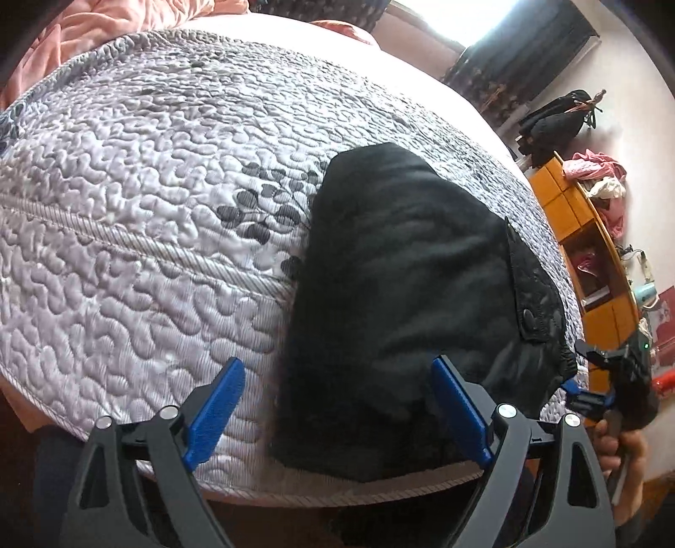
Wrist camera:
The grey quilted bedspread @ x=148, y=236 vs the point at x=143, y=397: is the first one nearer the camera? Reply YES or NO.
NO

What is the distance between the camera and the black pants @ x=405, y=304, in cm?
Around 13.8cm.

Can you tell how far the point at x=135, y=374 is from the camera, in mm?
I'd estimate 123mm.

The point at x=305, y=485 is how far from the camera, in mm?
Roughly 140mm.

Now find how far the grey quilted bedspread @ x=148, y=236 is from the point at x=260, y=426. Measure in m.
Straight line: 0.162m.

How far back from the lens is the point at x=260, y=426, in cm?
I'd estimate 14.8cm.

